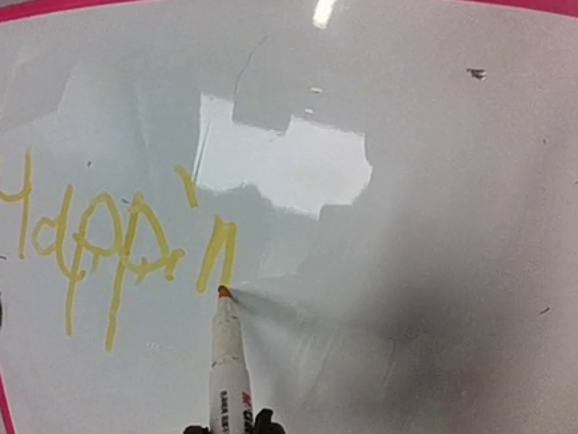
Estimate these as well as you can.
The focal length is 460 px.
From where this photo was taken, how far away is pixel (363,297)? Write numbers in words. thirteen centimetres
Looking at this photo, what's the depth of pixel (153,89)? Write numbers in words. thirteen centimetres
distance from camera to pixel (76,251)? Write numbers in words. fifteen centimetres
